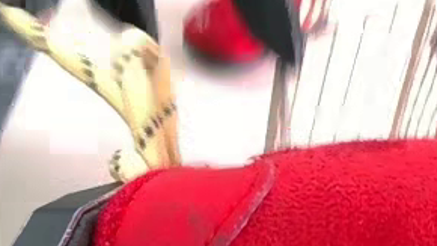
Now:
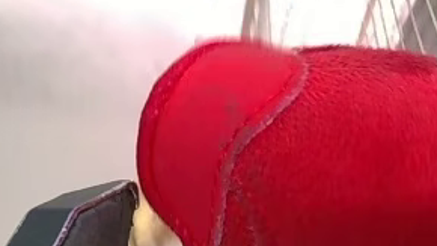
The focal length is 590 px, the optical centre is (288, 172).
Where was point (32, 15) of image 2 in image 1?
[58, 139]
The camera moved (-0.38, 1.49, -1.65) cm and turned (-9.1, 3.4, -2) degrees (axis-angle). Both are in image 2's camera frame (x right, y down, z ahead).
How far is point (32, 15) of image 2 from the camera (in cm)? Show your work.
Same point in image 1: (58, 139)
Lens distortion: small
Corrected for the turn = (58, 139) rotated by (9.1, -3.4, 2) degrees = (14, 32)
Parallax in x = 14 − 32 = -18 px
Pixels from centre = 14 − 288 = -274 px
Depth = (focal length × move right − pixels from centre × move ahead) ÷ parallax = (590 × (-0.38) − (-274) × (-1.65)) ÷ (-18) = (-224.2 − 452.1) ÷ (-18) = -676.3 ÷ (-18) = 37.6 cm
